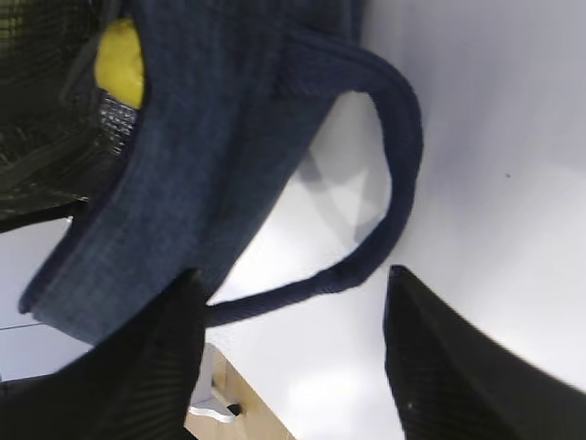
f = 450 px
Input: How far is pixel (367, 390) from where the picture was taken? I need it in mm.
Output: 221
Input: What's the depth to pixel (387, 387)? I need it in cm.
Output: 21.1
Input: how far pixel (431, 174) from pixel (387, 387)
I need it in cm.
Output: 10.1
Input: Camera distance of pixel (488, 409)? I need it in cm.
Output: 6.2
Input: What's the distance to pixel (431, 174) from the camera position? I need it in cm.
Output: 19.1
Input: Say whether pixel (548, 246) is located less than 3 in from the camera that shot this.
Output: No
